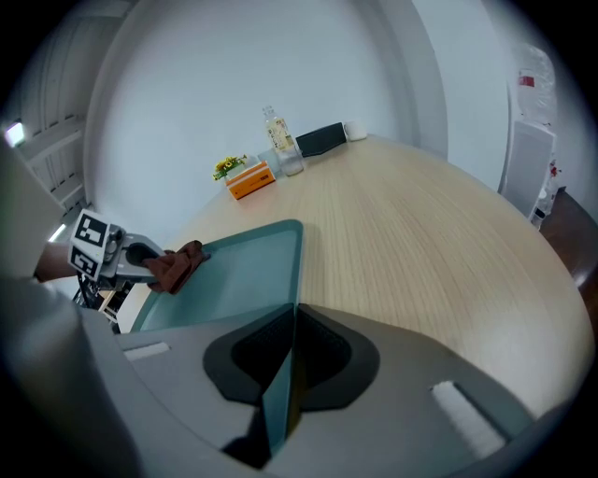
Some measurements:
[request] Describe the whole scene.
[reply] A light wooden table stands against a pale wall, with a teal tray on it and a gripper bearing black-and-white markers holding a brown cloth over the tray. Towards the back of the table are yellow flowers, an orange and white box, a clear bottle, a dark box-like object and a small white item. The camera's own gripper fingers are in the foreground, gripping the tray's edge.
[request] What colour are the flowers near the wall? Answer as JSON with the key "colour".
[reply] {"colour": "yellow"}
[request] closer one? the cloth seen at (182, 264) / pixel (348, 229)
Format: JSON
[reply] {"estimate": "pixel (348, 229)"}
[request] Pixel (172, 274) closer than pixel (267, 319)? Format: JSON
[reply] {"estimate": false}
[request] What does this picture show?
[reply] It shows a wrist camera's view of a wooden table where one gripper is at the edge of a teal tray while another holds a brown cloth, with several small items along the back.
